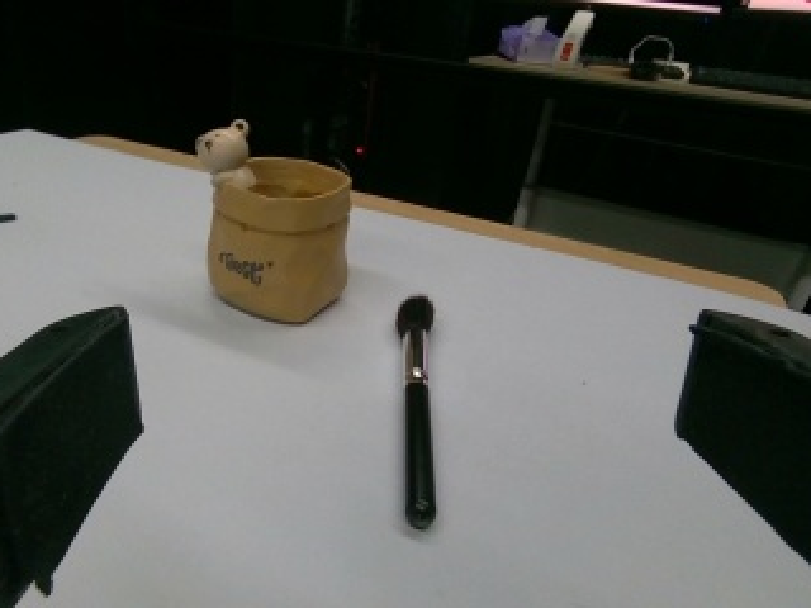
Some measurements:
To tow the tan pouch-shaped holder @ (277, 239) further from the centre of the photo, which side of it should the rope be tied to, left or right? left
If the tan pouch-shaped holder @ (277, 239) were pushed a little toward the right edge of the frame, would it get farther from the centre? no
